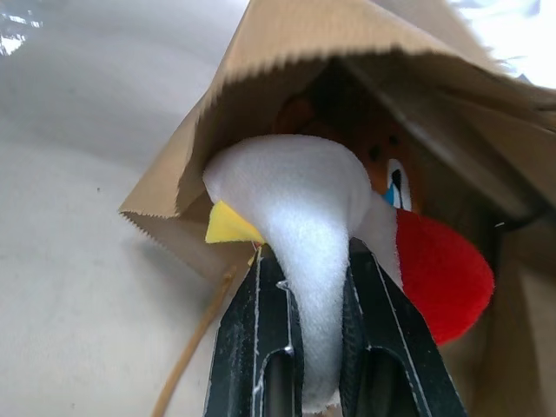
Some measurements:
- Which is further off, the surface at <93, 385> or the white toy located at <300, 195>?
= surface at <93, 385>
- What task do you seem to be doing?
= Moving a plush toy into or out of a paper bag.
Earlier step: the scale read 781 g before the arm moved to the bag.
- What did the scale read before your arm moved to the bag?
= 781 g
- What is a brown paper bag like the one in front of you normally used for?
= Carrying shopping or other items.
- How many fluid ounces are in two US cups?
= 16 fluid ounces
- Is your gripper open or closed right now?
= It's closed around something soft and white.
